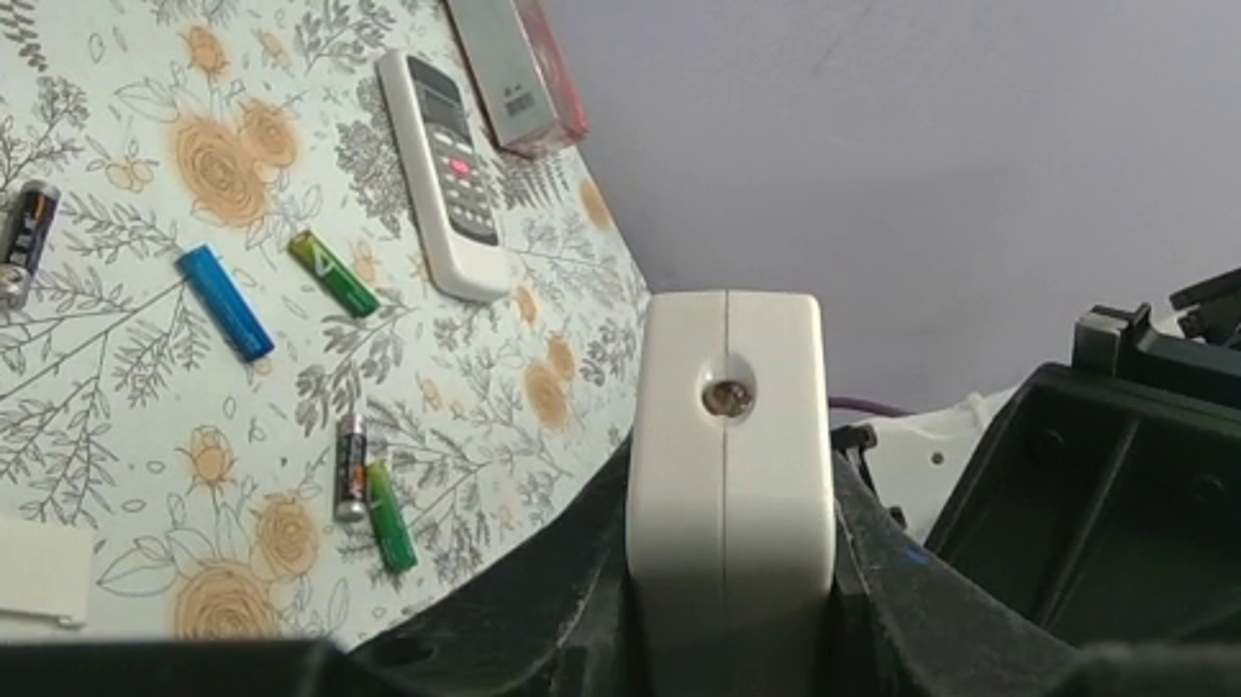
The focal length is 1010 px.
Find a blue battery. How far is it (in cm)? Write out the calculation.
Position in the image: (198, 267)
Endpoints: (191, 252), (260, 357)
Apparent size = √((260 − 191)² + (357 − 252)²) = 126 px
True size ≈ 4.2 cm
Distance = focal length × true size / apparent size = 1010 × 4.2 / 126 = 33.7 cm
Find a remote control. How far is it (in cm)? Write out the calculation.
Position in the image: (467, 262)
Endpoints: (410, 56), (479, 301)
Apparent size = √((479 − 410)² + (301 − 56)²) = 255 px
True size ≈ 13.1 cm
Distance = focal length × true size / apparent size = 1010 × 13.1 / 255 = 51.9 cm
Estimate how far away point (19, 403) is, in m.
0.271
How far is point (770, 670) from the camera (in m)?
0.108
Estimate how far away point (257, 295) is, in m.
0.373
